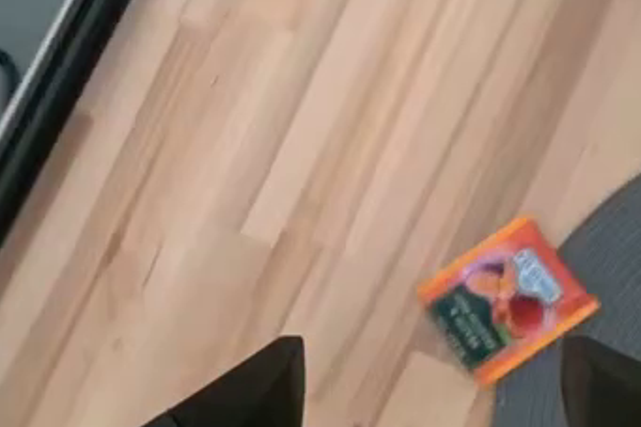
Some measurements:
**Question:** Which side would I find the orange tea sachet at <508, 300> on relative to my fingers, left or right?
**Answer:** right

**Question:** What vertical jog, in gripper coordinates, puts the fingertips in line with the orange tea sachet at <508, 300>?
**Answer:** down by 76 millimeters

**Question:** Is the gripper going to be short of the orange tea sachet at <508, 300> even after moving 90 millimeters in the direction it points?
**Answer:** yes

